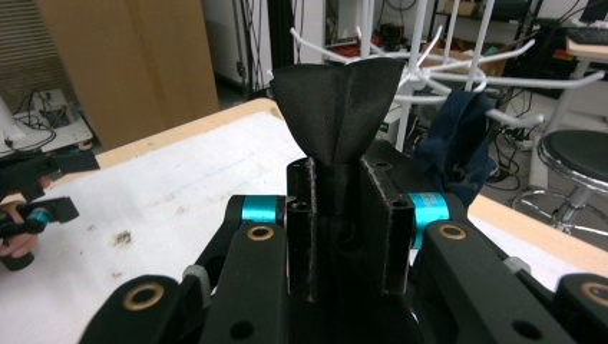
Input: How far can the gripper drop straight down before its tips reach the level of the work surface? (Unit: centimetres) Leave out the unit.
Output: 20.3
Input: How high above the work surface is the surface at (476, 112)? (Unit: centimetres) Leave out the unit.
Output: 19.9
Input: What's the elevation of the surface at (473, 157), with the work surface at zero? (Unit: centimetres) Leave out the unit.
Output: 16.9
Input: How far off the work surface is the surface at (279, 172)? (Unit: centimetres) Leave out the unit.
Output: 0.0
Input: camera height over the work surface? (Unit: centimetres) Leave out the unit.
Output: 27.2
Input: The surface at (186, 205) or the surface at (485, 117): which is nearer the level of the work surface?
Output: surface at (186, 205)
